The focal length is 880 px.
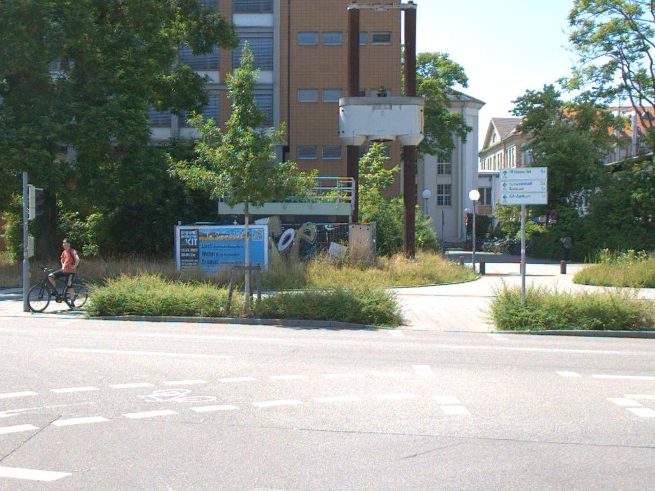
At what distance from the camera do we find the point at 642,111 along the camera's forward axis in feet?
167

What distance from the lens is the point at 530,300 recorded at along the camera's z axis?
1945 cm

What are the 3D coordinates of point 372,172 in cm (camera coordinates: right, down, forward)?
(242, -377, 4766)

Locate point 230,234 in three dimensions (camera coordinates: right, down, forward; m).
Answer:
(-3.38, -0.38, 30.41)

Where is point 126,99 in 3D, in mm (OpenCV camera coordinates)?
(-7508, -5202, 32549)

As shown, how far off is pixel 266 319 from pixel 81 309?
624 centimetres

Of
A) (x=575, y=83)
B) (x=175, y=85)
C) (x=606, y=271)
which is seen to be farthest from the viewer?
(x=575, y=83)

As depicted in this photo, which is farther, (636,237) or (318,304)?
(636,237)

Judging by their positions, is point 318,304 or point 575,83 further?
point 575,83

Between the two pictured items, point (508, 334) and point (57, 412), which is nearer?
point (57, 412)

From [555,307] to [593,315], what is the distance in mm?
796

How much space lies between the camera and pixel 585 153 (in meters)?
54.5

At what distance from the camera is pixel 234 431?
25.8 ft

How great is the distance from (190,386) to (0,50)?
2336 cm

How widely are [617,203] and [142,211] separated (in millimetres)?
26917

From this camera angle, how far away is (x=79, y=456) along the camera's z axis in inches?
265

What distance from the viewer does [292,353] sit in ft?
47.3

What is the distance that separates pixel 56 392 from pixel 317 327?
1002 centimetres

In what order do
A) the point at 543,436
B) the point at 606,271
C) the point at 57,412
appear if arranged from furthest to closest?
1. the point at 606,271
2. the point at 57,412
3. the point at 543,436

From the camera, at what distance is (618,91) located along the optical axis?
51.0 m

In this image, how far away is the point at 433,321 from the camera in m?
20.4

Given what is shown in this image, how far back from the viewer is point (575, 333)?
18.4 meters

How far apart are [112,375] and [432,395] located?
4.17 m
